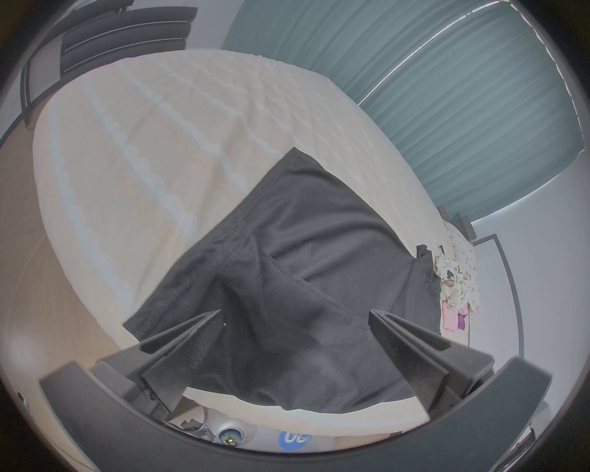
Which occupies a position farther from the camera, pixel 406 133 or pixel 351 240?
pixel 406 133

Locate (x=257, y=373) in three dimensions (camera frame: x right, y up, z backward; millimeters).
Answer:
(-28, -107, -98)

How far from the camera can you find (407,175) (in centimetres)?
76.1

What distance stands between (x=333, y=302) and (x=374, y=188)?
0.315m

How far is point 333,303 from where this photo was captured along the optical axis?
158 millimetres

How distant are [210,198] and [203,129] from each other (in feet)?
0.342

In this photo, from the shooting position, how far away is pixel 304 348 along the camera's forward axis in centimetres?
12.2

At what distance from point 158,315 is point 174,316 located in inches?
0.49

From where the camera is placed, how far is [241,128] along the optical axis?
19.4cm

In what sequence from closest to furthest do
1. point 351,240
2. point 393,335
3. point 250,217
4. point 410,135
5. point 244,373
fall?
1. point 393,335
2. point 244,373
3. point 250,217
4. point 351,240
5. point 410,135

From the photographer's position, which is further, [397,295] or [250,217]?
[397,295]

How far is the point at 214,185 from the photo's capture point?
5.78 inches

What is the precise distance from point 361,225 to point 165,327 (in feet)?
0.881

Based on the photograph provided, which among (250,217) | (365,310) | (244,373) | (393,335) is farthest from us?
(365,310)

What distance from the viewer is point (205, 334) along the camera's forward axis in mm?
70

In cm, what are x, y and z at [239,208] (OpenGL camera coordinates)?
(-5.4, 2.8, -15.4)

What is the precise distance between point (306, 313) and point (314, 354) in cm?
4.0

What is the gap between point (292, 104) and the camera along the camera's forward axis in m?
0.307

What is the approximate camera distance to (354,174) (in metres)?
0.318

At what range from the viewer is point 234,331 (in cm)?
10.1

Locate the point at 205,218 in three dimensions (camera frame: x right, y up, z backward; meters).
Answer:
(-0.080, 0.016, -0.132)

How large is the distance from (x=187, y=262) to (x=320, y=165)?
222 millimetres

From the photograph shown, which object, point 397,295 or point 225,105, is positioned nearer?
point 225,105
